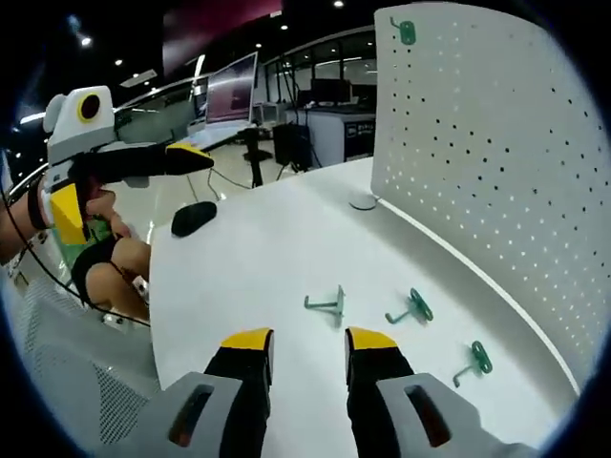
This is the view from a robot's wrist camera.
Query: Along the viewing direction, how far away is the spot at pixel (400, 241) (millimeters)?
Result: 283mm
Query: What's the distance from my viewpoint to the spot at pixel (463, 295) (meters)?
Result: 0.197m
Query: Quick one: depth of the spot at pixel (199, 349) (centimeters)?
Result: 16.8cm
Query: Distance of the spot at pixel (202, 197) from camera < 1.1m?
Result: No
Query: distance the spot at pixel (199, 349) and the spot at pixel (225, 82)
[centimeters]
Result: 74.9cm
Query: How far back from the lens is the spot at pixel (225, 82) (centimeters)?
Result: 50.1cm
